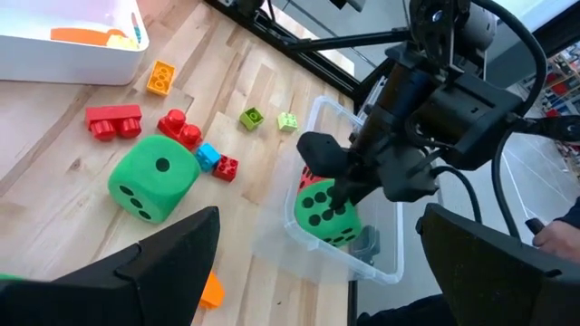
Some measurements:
Robot self-check: advance 10 cm in gripper direction; still short of the blue block at pixel (208, 157)? Answer yes or no.
yes
Is the blue block at pixel (208, 157) to the gripper's left or to its right?
left
